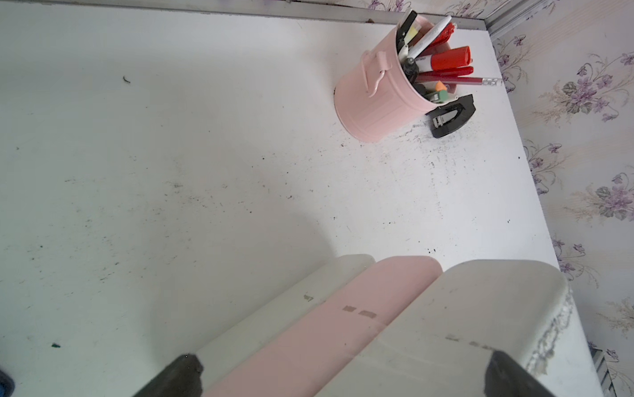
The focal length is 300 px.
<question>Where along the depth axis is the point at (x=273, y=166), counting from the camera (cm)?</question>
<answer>33.0 centimetres</answer>
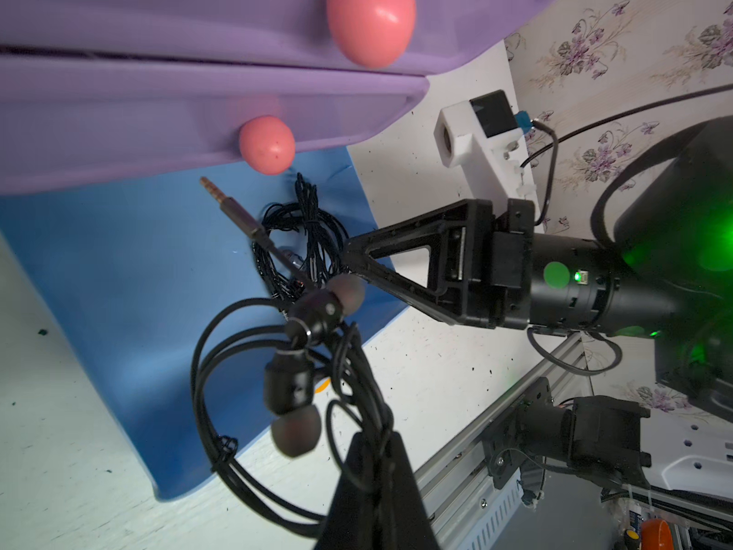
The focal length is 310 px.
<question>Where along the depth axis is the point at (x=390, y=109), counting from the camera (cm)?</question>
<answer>17.1 centimetres</answer>
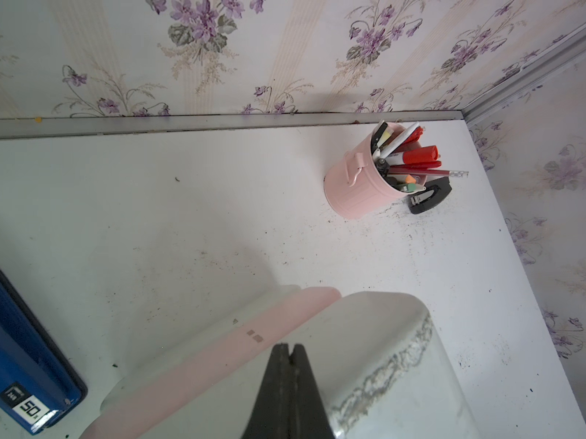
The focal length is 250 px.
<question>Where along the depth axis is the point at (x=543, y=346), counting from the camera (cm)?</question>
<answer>51.1 centimetres</answer>
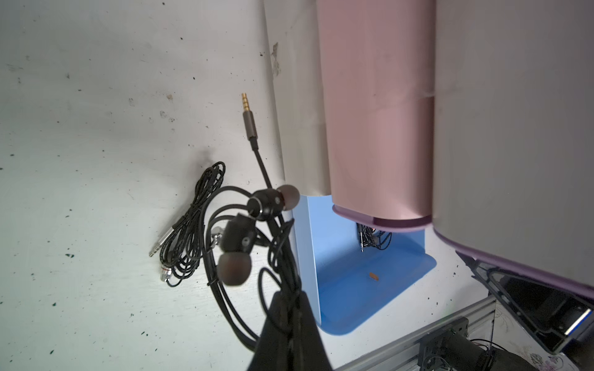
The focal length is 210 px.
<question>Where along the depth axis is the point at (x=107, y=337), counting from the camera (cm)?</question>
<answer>16.8 centimetres</answer>
